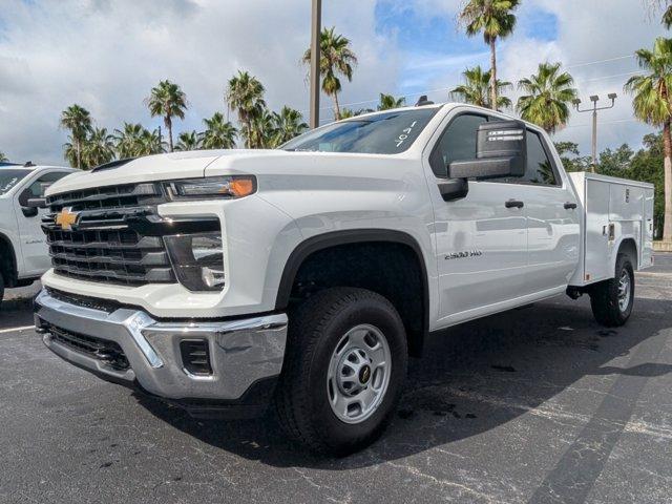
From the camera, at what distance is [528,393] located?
3754mm

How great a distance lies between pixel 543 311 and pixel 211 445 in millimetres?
5075

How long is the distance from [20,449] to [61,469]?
0.42 m

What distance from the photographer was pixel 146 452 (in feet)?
9.39

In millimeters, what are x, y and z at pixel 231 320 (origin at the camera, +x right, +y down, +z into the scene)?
(-436, 287, 2271)

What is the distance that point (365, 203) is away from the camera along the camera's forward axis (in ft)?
9.09

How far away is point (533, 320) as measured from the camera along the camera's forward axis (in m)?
6.23

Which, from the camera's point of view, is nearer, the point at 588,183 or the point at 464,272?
the point at 464,272

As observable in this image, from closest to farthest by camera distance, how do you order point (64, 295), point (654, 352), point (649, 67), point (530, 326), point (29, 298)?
1. point (64, 295)
2. point (654, 352)
3. point (530, 326)
4. point (29, 298)
5. point (649, 67)

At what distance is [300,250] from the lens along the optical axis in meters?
2.45

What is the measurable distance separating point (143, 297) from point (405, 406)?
188 centimetres

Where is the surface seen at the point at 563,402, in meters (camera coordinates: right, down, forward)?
(1.49, 0.99, 3.57)

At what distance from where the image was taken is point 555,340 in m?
5.26

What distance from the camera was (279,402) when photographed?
255cm

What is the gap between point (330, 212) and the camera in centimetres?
258

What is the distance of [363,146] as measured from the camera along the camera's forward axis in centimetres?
350

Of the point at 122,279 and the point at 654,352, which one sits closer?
the point at 122,279

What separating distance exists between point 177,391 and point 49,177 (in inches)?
230

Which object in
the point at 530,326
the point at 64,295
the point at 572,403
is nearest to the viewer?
the point at 64,295

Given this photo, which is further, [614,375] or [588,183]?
[588,183]

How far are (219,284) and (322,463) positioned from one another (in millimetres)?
1088

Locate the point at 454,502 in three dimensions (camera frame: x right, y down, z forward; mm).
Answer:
(512, 1085, 2357)
